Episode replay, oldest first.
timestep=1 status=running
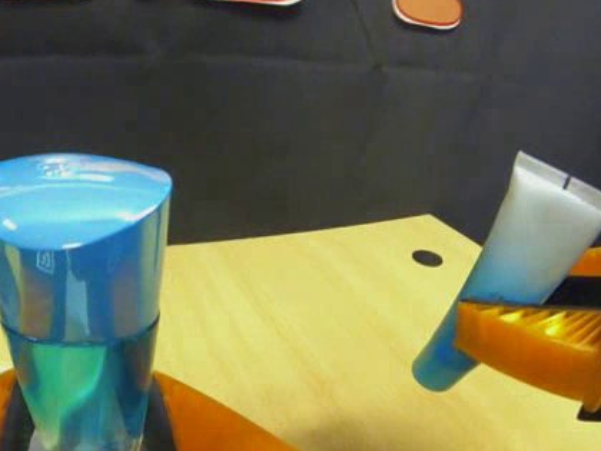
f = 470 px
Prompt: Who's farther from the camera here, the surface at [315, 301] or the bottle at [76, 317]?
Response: the surface at [315, 301]

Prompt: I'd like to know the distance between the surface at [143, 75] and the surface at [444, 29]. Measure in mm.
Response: ~533mm

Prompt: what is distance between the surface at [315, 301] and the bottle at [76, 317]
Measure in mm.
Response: ~564mm

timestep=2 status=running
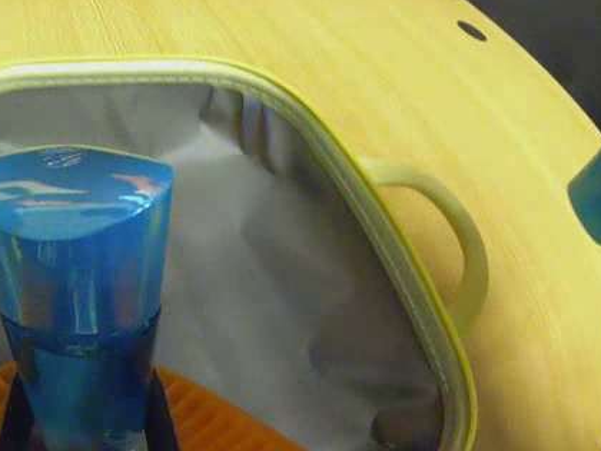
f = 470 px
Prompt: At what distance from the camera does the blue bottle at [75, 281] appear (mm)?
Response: ~74mm

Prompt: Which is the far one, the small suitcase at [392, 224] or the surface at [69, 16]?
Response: the surface at [69, 16]

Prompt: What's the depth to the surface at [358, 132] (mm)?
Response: ~408mm

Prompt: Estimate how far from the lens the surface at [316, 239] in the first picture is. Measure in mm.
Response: ~799mm

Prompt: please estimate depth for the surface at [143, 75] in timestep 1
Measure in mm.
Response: ~510mm

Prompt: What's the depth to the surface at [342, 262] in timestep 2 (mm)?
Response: ~244mm

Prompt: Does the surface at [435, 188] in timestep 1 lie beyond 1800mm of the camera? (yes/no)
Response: no

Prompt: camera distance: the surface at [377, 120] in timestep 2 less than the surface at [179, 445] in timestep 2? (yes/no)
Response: no

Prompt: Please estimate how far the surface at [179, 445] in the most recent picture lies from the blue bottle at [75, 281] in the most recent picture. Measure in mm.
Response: ~58mm

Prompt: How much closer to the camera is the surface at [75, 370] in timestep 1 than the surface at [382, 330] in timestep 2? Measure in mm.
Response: 138mm

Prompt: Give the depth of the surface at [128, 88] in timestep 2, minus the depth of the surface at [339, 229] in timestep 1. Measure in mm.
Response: -608mm

